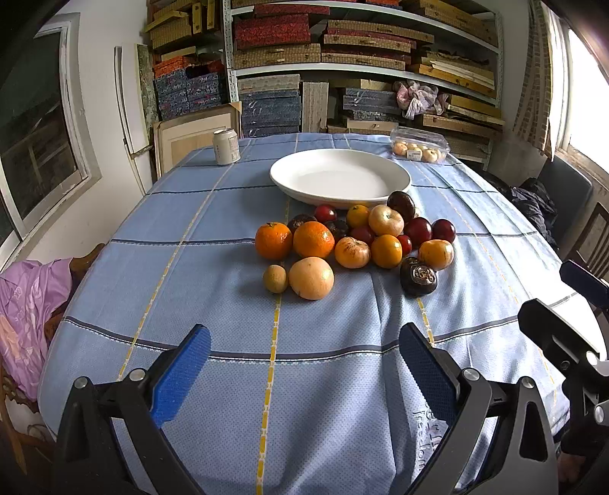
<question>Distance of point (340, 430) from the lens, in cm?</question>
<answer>Approx. 14 cm.</answer>
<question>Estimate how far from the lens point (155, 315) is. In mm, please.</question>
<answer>Approx. 223 mm.</answer>
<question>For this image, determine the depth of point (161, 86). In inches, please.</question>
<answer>Approx. 43 in.</answer>
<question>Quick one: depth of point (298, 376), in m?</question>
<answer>Approx. 0.18 m.</answer>
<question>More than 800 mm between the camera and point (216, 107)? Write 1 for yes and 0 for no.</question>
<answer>1</answer>
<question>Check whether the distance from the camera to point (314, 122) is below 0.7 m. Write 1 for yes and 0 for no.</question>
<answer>0</answer>
